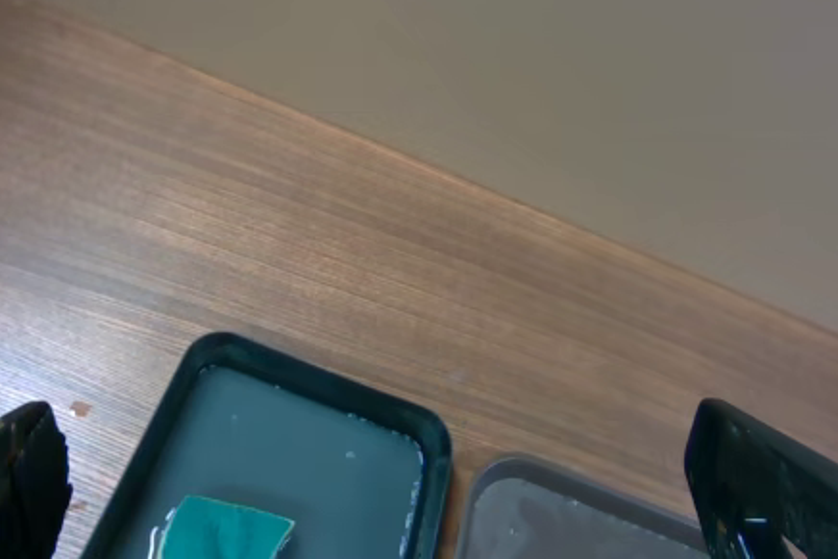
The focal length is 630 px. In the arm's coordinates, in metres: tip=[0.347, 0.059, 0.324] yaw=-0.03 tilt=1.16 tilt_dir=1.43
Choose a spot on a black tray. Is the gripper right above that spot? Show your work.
Black tray: at (225, 354)
Spot straight below the gripper: below the image
Error right in the image ≈ -0.024 m
Error up in the image ≈ 0.166 m
Image right, in the arm's axes = (cos(yaw), sin(yaw)) = (cos(-0.03), sin(-0.03)) = (1.000, -0.030)
Image up, in the arm's axes = (-sin(yaw), cos(yaw)) = (0.030, 1.000)
Move = error right × image right + error up × image up = -0.024 × (1.000, -0.030) + 0.166 × (0.030, 1.000) = (-0.019, 0.167) m
Target = tip + move = (0.347, 0.059) + (-0.019, 0.167) = (0.328, 0.226) m
Length of the move = √((-0.019)² + 0.167²) = 0.168 m
Lined up (within 0.02 m)? 0.168 ≥ 0.02, so no
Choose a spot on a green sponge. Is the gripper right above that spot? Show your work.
Green sponge: at (216, 529)
Spot straight below the gripper: below the image
Error right in the image ≈ -0.012 m
Error up in the image ≈ 0.051 m
Image right, in the arm's axes = (cos(yaw), sin(yaw)) = (cos(-0.03), sin(-0.03)) = (1.000, -0.030)
Image up, in the arm's axes = (-sin(yaw), cos(yaw)) = (0.030, 1.000)
Move = error right × image right + error up × image up = -0.012 × (1.000, -0.030) + 0.051 × (0.030, 1.000) = (-0.010, 0.051) m
Target = tip + move = (0.347, 0.059) + (-0.010, 0.051) = (0.337, 0.110) m
Length of the move = √((-0.010)² + 0.051²) = 0.052 m
Lined up (within 0.02 m)? 0.052 ≥ 0.02, so no
